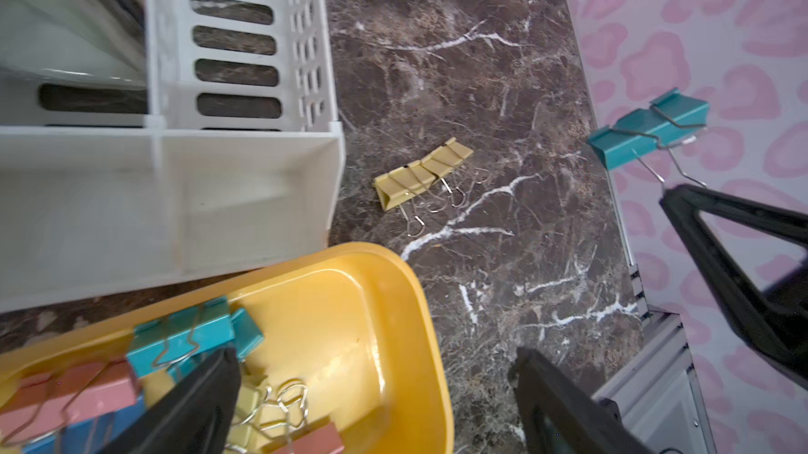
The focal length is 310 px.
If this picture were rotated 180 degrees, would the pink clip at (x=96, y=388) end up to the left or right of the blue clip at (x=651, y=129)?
right

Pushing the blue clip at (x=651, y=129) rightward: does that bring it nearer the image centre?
no

